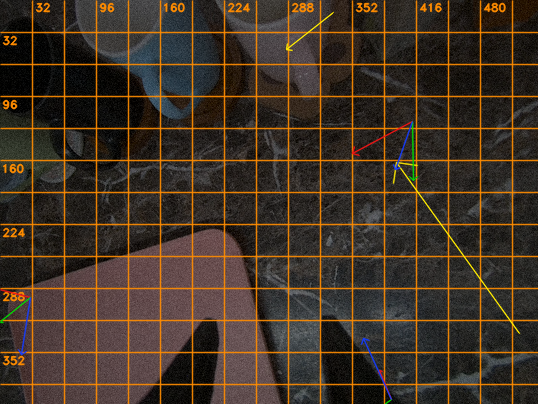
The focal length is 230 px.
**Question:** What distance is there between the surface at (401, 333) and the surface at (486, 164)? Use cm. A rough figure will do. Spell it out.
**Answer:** Seventeen centimetres

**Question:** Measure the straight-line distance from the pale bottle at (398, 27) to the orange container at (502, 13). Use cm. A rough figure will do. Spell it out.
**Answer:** Nine centimetres

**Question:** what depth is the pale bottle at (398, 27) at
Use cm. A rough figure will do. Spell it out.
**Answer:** Eighteen centimetres

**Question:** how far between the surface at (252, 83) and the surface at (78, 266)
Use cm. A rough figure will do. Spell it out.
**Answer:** Thirty-three centimetres

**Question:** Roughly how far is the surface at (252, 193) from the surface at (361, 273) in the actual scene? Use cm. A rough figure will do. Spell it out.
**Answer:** Fourteen centimetres

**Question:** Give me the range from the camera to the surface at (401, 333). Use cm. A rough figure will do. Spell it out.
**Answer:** Twenty-two centimetres

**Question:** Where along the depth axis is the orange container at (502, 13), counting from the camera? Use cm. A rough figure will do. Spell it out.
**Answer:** Eighteen centimetres

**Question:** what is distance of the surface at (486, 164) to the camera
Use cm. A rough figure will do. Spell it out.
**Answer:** Twenty centimetres

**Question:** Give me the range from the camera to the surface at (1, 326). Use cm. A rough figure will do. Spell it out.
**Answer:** Thirty-six centimetres

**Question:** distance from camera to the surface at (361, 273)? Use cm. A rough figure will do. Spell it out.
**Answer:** Twenty-three centimetres

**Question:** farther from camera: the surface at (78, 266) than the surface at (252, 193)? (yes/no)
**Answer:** Yes

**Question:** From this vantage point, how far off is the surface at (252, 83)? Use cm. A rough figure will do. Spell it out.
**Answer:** Twenty-five centimetres

